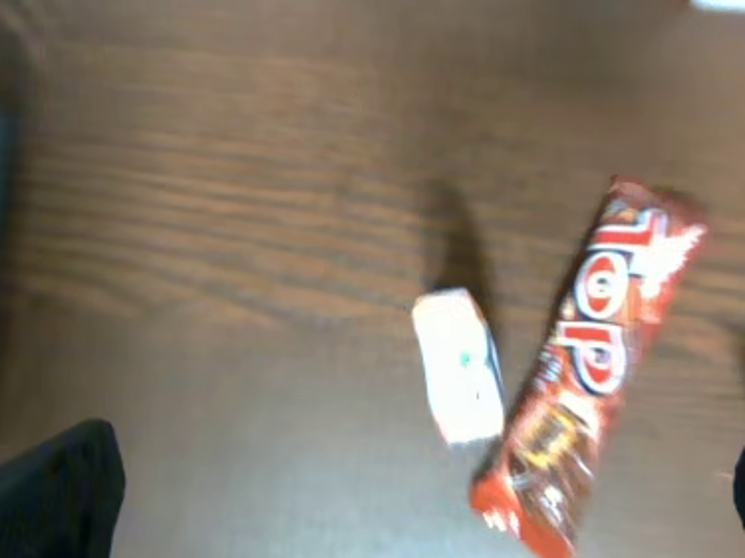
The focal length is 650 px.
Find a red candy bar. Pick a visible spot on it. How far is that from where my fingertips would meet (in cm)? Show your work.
Where the fingertips would meet: pixel (418, 460), depth ≈ 9.5 cm
Red candy bar: pixel (531, 489), depth ≈ 28.2 cm
Forward = object depth − fingertip depth = 28.2 − 9.5 = 18.7 cm
Right of the fingertips ≈ 4.7 cm
Down from the fingertips ≈ 7.9 cm
Total distance = √(forward² + right² + down²) = √(18.7² + 4.7² + 7.9²) = 20.8 cm
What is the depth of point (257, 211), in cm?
32.8
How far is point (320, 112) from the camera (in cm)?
33.5
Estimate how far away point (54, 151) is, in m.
0.337
